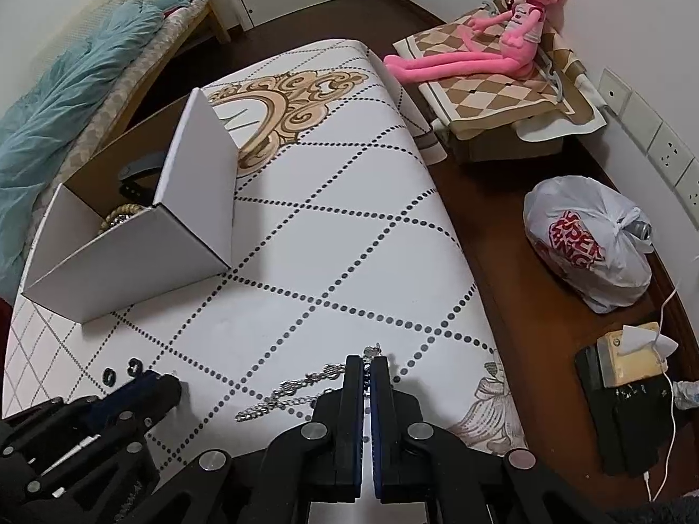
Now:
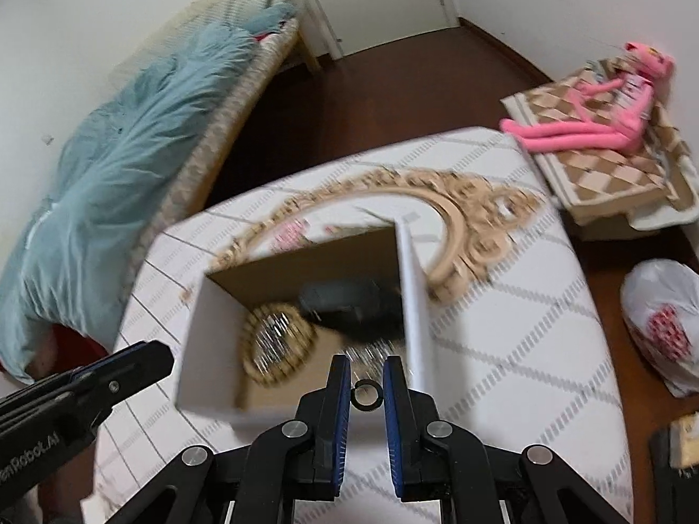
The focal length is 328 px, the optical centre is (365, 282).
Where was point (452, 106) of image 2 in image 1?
hidden
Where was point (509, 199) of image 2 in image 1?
[332, 80]
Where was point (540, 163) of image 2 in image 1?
[423, 89]
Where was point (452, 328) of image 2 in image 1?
[254, 184]
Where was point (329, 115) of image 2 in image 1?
hidden
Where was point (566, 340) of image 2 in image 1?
[371, 174]
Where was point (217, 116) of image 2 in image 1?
[117, 85]
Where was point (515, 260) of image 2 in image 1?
[324, 120]
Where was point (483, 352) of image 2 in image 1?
[280, 198]
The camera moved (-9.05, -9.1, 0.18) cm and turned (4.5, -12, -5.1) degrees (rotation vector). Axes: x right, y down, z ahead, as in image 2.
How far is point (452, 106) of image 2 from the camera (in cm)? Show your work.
Match in image 1: hidden, so can't triangulate
Estimated depth ~ 116.6 cm
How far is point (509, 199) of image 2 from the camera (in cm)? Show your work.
Match in image 1: (332, 80)
Lens distortion: too large to triangulate
Estimated depth ~ 27.6 cm
